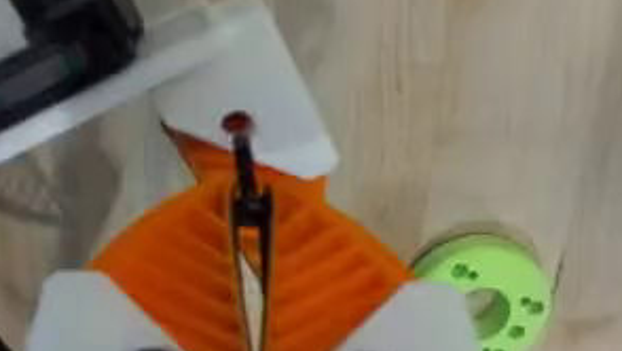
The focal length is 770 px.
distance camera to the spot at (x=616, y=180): 18.5in.
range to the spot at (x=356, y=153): 17.0in.
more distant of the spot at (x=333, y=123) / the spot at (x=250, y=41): The spot at (x=333, y=123).
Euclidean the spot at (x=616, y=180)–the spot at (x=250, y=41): 13.0in.
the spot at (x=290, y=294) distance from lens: 4.9in.
